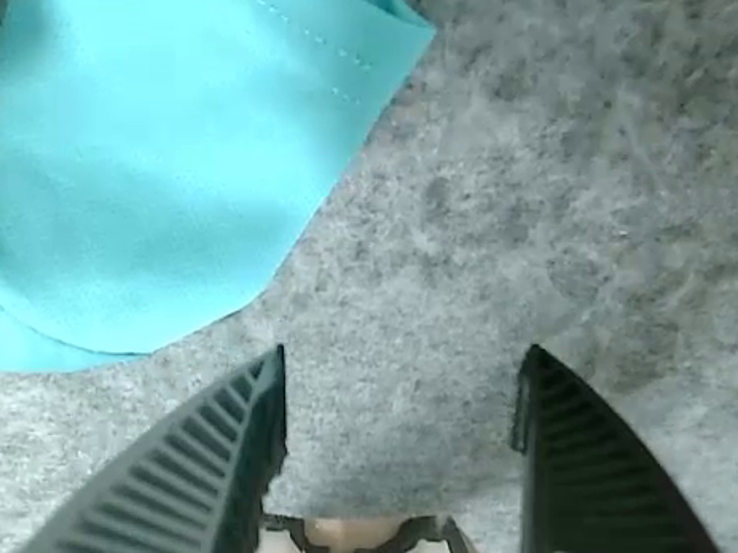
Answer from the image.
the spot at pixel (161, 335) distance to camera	0.159 metres
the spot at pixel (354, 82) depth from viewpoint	0.132 metres
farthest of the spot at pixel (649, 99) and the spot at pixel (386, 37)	the spot at pixel (649, 99)
